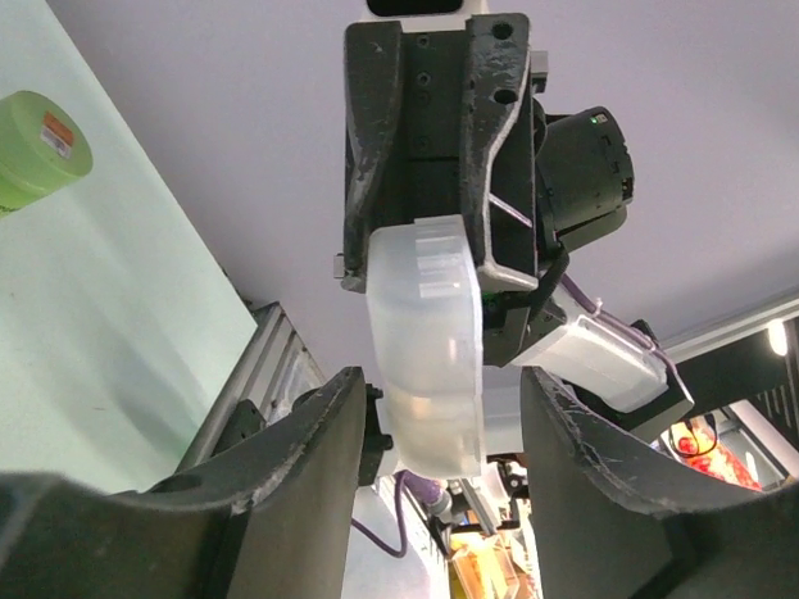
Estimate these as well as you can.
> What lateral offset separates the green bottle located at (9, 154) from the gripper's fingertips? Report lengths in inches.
Left by 8.7in.
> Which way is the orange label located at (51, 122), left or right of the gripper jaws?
Left.
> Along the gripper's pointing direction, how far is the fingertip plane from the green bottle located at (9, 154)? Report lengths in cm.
15.7cm.
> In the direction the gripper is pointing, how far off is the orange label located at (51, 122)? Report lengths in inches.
7.4in.
